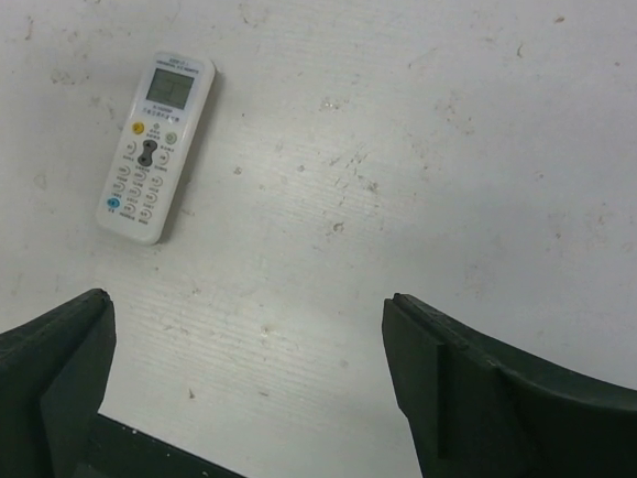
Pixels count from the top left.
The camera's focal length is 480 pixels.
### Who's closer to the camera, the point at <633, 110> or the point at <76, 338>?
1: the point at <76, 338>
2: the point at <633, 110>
1

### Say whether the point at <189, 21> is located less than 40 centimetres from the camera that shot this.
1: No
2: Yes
2

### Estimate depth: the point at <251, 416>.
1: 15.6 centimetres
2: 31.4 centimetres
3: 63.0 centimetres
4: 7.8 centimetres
2

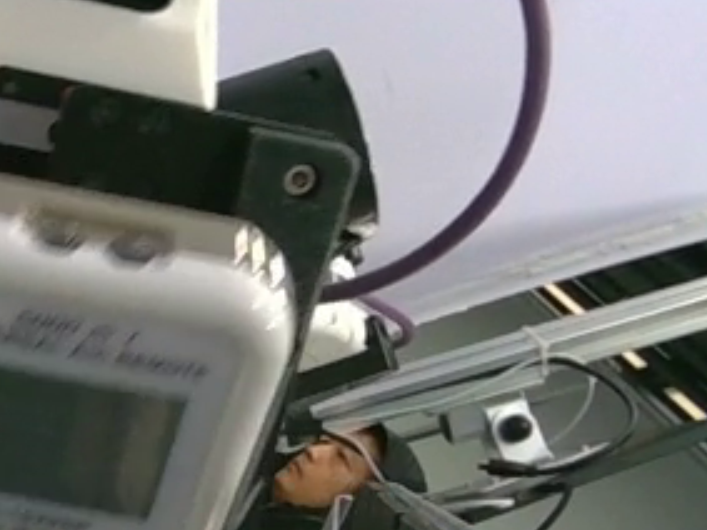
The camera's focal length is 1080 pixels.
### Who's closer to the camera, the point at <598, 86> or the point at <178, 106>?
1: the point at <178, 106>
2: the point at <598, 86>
1

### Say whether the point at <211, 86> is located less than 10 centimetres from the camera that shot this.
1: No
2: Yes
1

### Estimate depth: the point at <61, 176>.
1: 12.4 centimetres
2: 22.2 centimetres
2

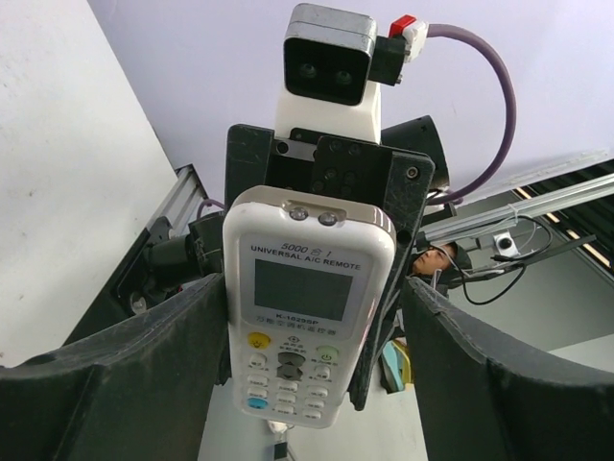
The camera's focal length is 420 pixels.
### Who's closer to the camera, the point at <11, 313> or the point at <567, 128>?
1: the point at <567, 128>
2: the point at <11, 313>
2

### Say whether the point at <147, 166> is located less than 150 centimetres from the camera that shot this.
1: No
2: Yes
2

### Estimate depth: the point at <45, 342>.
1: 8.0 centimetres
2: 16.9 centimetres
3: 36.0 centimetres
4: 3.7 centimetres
3

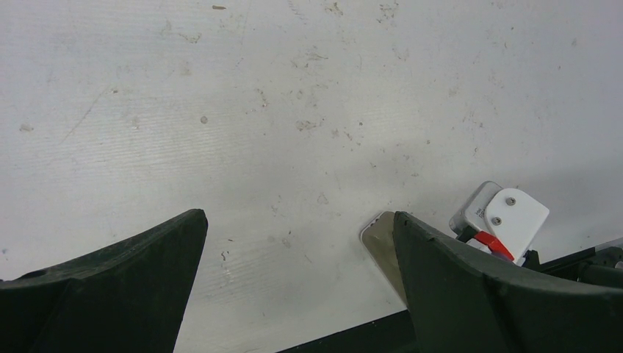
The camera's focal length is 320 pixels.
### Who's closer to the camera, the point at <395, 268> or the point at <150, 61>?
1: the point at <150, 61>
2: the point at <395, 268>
1

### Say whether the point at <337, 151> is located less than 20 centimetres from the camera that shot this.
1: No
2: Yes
1

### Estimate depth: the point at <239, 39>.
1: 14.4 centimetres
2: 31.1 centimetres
2

